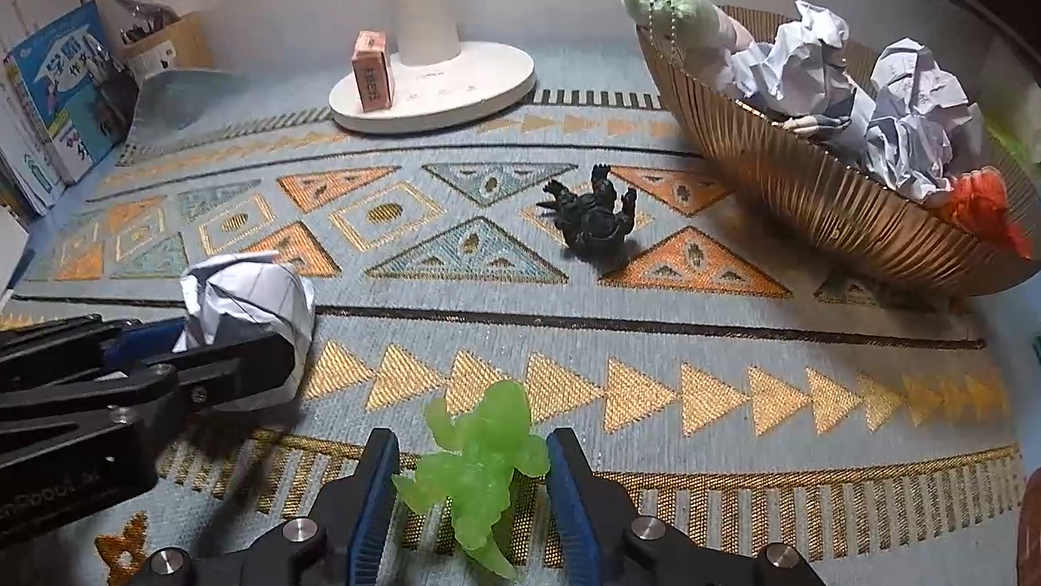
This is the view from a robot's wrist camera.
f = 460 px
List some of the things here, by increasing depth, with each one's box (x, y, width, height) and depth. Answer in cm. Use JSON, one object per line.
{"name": "green toy figure", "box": [393, 381, 156, 198], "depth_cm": 11.0}
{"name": "black toy figure", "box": [537, 165, 100, 93], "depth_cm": 18.0}
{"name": "small orange box", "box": [351, 30, 42, 82], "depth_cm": 24.6}
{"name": "cardboard box", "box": [121, 12, 92, 74], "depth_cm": 33.7}

